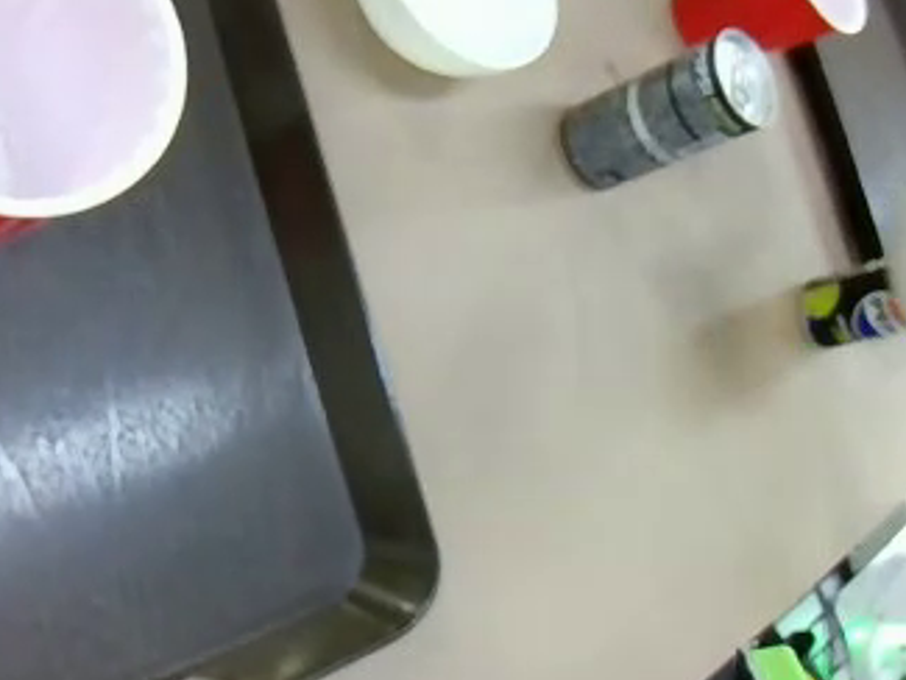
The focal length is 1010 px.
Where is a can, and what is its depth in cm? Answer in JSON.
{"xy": [709, 96], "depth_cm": 49.2}
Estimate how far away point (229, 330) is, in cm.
42.8
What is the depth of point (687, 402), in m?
0.60
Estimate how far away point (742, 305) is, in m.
0.66
